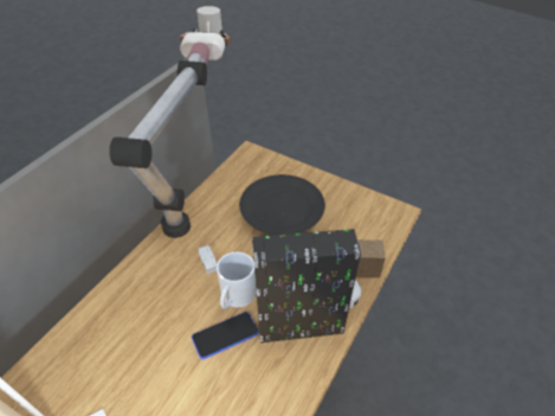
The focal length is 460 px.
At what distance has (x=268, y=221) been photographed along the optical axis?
1.29 meters

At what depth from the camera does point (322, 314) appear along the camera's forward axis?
0.97 m

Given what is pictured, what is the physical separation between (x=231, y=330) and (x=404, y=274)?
148.0 centimetres

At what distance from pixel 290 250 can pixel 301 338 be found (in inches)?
12.02

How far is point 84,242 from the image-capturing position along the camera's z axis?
1295 millimetres

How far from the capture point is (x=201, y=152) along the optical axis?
5.366ft

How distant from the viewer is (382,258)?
1.10 metres

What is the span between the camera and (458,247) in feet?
8.00

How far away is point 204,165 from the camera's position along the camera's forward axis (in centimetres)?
167.8

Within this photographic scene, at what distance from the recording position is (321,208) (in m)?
1.31

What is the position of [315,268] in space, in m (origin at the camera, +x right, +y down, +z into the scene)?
(0.073, 0.114, 0.847)

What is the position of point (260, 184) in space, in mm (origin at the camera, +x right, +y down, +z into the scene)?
(-44, -67, 1379)
